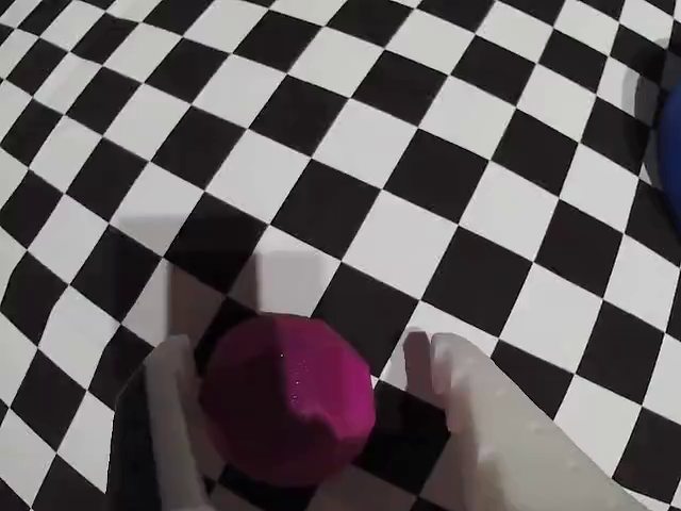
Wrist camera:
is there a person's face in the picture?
no, there's no face in the picture.

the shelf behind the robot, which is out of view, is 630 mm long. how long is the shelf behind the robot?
it's 630 mm long.

Does the spot seen at 286,397 appear closer to the camera than the point at 222,158 in this picture? Reply YES or NO.
YES

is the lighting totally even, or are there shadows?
there are shadows, including dark ones near the gripper.

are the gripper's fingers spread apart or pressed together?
they're spread apart.

